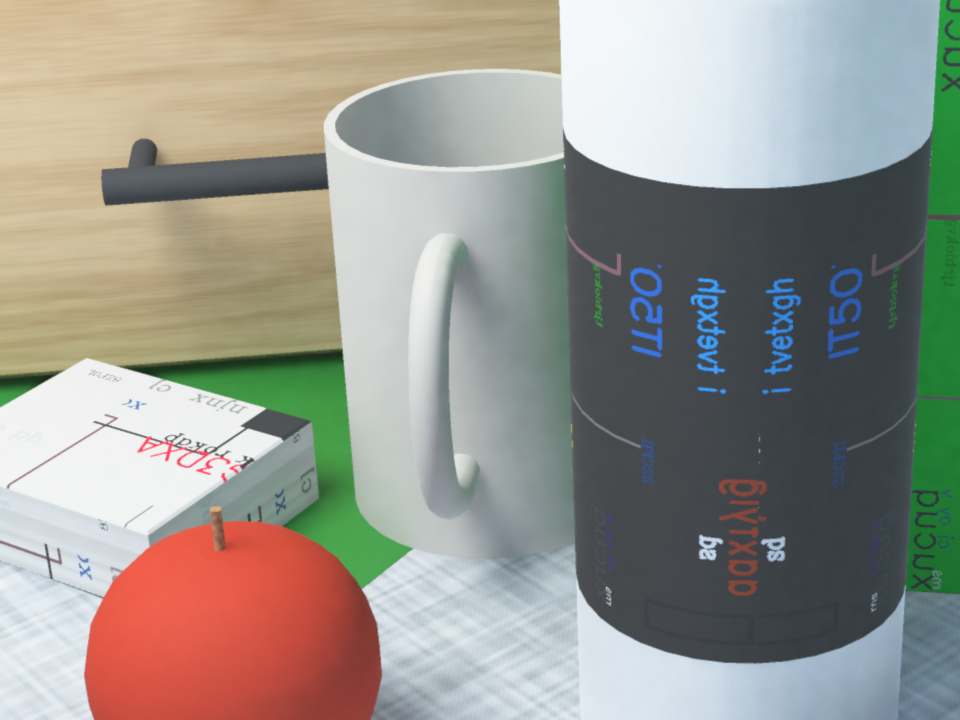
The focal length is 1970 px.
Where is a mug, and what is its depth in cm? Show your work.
Pixel: (494, 317)
Opposite edges: (442, 72), (455, 556)
Span in the image = √((455 − 442)² + (556 − 72)²) = 484 px
Physical span ≈ 13.7 cm
Depth = focal length × physical span ÷ span in the image = 1970 × 13.7 ÷ 484 = 55.8 cm
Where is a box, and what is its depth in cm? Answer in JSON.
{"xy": [137, 469], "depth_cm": 54.2}
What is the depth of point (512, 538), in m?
0.540
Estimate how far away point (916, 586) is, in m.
0.518
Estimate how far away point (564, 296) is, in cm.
51.5
